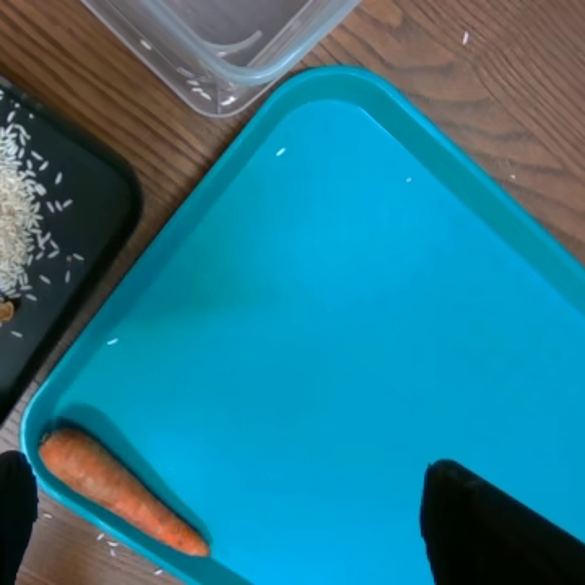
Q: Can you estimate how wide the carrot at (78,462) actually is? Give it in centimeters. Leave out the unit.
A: 2.3
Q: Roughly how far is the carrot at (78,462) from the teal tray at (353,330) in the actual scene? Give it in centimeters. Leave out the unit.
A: 17.6
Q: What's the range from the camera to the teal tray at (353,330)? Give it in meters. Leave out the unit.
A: 0.318
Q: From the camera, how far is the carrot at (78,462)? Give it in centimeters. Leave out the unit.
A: 29.6
